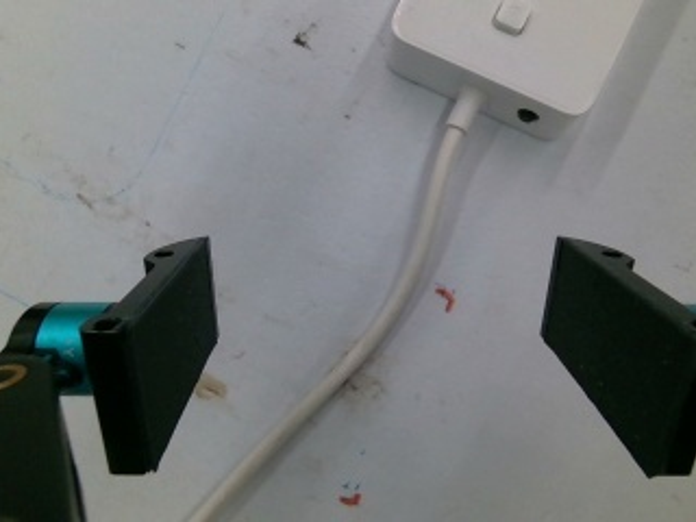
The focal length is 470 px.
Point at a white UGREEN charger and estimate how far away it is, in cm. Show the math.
Position in the image: (529, 48)
Edge pixels: (394, 69), (607, 69)
Apparent size = 607 - 394 = 213 px
True size ~ 8.4 cm
Depth = focal length * true size / apparent size = 470 * 8.4 / 213 = 18.5 cm
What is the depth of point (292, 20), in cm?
22.1
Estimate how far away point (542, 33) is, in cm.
18.3
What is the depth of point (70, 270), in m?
0.22
